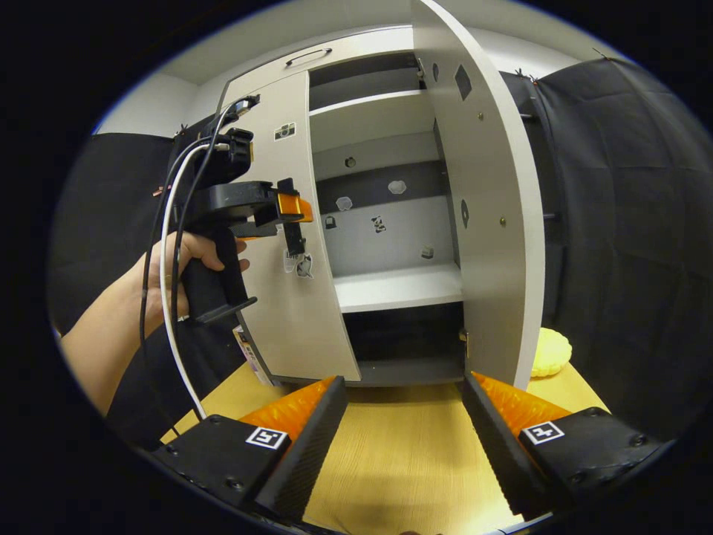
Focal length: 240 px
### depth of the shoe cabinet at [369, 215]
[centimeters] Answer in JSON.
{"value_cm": 68.6}

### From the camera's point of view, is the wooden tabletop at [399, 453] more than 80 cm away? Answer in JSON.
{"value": false}

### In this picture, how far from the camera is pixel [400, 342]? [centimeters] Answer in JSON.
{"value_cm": 62.4}

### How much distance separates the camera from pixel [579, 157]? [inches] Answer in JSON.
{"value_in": 19.3}

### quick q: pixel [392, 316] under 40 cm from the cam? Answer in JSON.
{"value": false}

